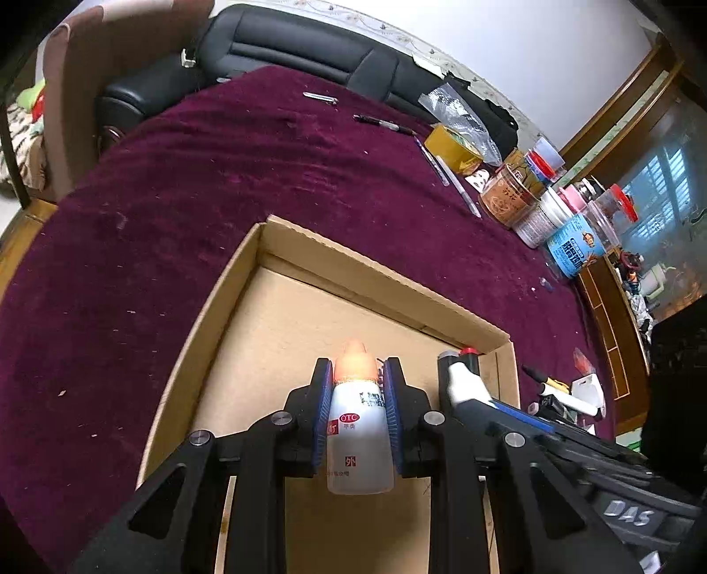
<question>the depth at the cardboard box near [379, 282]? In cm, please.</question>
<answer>around 16.7 centimetres</answer>
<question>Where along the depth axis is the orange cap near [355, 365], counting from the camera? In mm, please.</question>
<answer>around 112 millimetres</answer>
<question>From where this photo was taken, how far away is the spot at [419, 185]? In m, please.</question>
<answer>around 0.322 metres</answer>
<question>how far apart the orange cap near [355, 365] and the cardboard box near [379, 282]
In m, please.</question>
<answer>around 0.069 metres</answer>
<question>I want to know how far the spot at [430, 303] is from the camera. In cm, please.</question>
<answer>around 17.5 centimetres</answer>
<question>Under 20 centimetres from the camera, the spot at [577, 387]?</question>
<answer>no</answer>
